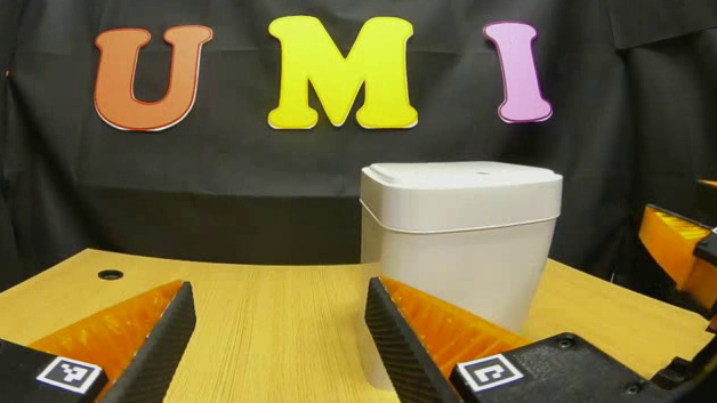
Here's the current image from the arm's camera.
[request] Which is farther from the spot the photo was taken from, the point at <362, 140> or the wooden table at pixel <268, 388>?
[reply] The point at <362, 140>
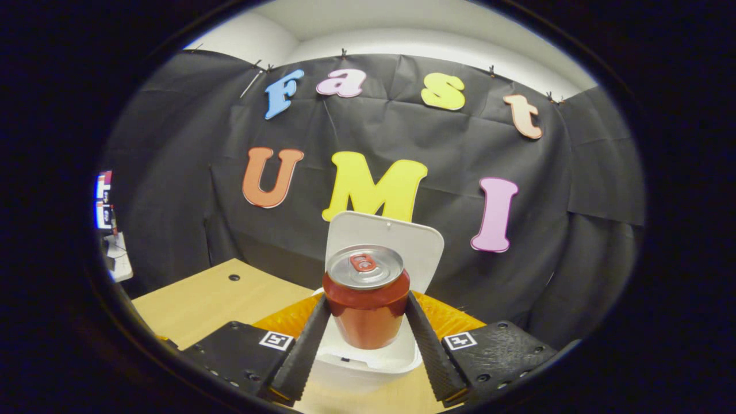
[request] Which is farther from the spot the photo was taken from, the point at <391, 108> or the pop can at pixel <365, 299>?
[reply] The point at <391, 108>
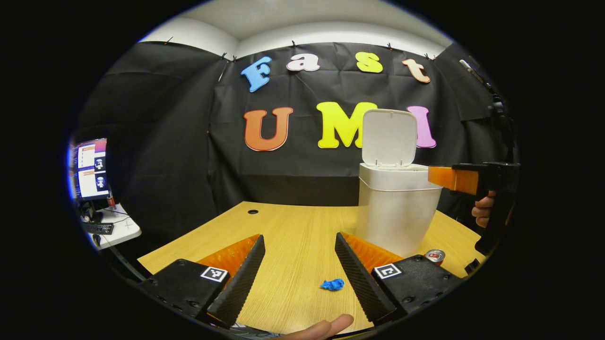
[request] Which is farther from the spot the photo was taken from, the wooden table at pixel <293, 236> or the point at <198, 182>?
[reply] The point at <198, 182>
